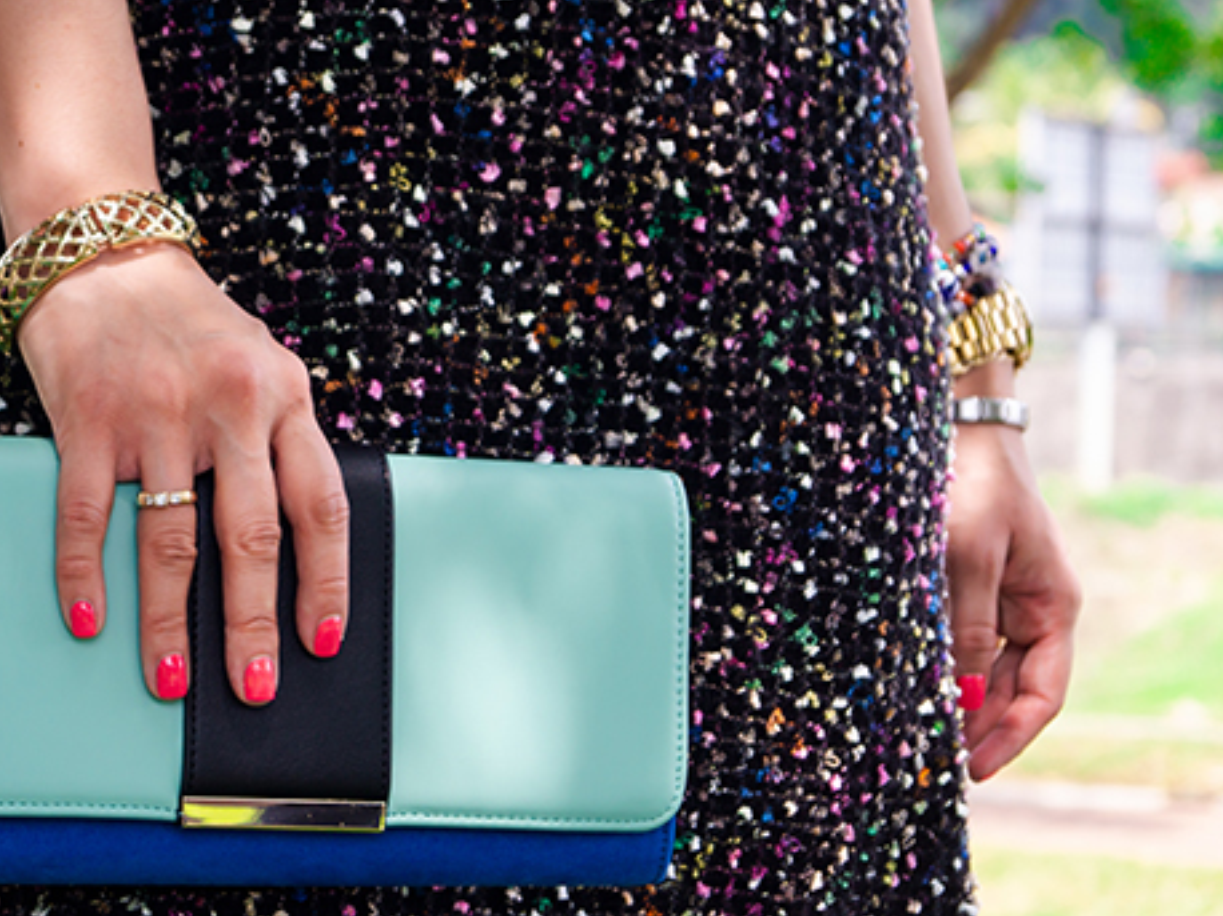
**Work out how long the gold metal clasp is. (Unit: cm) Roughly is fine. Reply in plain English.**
I make the gold metal clasp about 7 centimeters.

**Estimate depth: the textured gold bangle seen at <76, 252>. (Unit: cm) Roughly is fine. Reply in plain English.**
The textured gold bangle seen at <76, 252> sits about 95 centimeters away.

